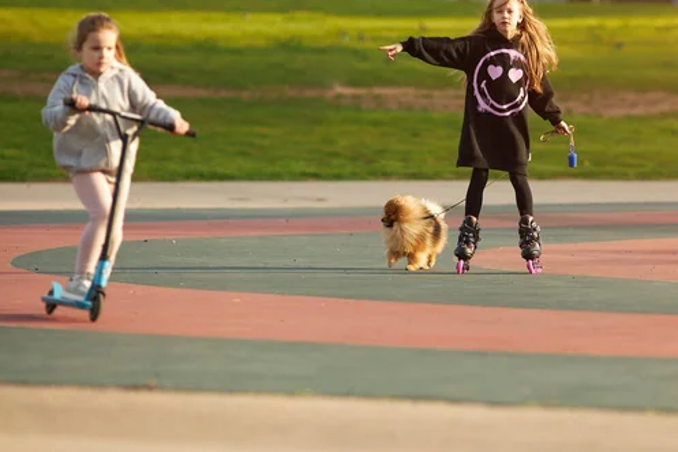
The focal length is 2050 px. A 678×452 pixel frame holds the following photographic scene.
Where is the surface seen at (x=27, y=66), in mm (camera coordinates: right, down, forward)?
(-6397, -3283, 42152)

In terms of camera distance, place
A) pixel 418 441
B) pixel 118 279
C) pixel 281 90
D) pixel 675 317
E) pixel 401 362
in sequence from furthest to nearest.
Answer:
pixel 281 90 > pixel 118 279 > pixel 675 317 > pixel 401 362 > pixel 418 441

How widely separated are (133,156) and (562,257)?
569 centimetres

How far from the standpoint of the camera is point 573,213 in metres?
21.4

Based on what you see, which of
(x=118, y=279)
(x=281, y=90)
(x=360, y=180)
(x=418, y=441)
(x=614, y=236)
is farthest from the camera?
(x=281, y=90)

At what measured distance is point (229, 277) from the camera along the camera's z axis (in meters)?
14.3

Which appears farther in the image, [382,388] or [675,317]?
[675,317]

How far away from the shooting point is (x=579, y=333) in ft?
36.4

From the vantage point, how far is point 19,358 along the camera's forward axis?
394 inches

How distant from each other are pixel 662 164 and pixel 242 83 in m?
11.9

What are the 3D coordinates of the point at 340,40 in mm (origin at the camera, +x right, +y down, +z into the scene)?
(32, -4391, 48427)

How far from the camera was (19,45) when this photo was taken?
45.3m

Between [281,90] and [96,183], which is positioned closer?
[96,183]

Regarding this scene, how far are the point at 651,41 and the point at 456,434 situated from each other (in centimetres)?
4612

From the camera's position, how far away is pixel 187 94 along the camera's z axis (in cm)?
3978

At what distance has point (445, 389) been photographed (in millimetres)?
9029

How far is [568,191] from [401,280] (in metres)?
11.7

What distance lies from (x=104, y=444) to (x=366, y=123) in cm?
2896

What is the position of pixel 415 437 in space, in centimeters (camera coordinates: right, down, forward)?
(29, 81, 783)

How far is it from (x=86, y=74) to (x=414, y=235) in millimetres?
3940

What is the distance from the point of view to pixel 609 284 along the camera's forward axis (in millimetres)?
13835

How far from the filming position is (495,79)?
46.8ft

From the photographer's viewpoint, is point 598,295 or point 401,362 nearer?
point 401,362
